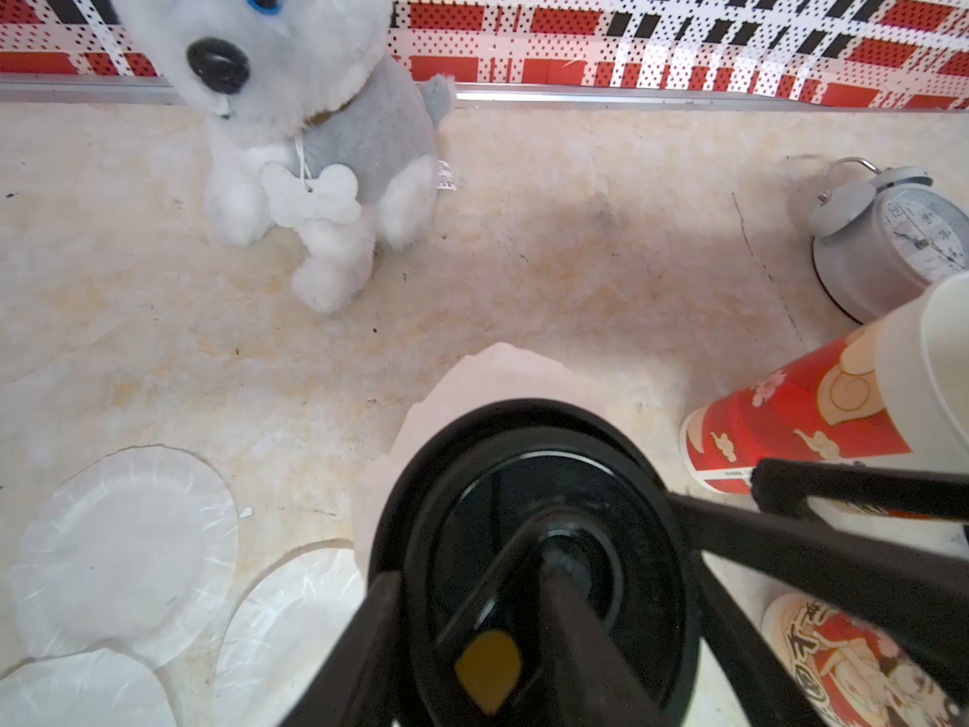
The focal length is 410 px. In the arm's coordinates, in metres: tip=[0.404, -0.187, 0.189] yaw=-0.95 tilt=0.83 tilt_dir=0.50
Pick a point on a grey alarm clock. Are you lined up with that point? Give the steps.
Grey alarm clock: pixel (901, 240)
Where the gripper would land if lowered vertically: (470, 590)
Error right in the image ≈ 0.372 m
Error up in the image ≈ 0.216 m
Image right, in the arm's axes = (cos(yaw), sin(yaw)) = (cos(-0.95), sin(-0.95)) = (0.582, -0.813)
Image up, in the arm's axes = (-sin(yaw), cos(yaw)) = (0.813, 0.582)
Move = error right × image right + error up × image up = 0.372 × (0.582, -0.813) + 0.216 × (0.813, 0.582) = (0.392, -0.177) m
Goal = tip + move = (0.404, -0.187) + (0.392, -0.177) = (0.796, -0.364) m
Distance to move = √(0.392² + (-0.177)²) = 0.430 m
Lined up (within 0.02 m)? 0.430 ≥ 0.02, so no
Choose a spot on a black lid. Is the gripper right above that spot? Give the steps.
Black lid: pixel (532, 492)
Where the gripper would land if lowered vertically: (470, 590)
Error right in the image ≈ 0.014 m
Error up in the image ≈ 0.021 m
Image right, in the arm's axes = (cos(yaw), sin(yaw)) = (cos(-0.95), sin(-0.95)) = (0.582, -0.813)
Image up, in the arm's axes = (-sin(yaw), cos(yaw)) = (0.813, 0.582)
Move = error right × image right + error up × image up = 0.014 × (0.582, -0.813) + 0.021 × (0.813, 0.582) = (0.025, 0.001) m
Goal = tip + move = (0.404, -0.187) + (0.025, 0.001) = (0.429, -0.186) m
Distance to move = √(0.025² + 0.001²) = 0.025 m
Lined up (within 0.02 m)? 0.025 ≥ 0.02, so no
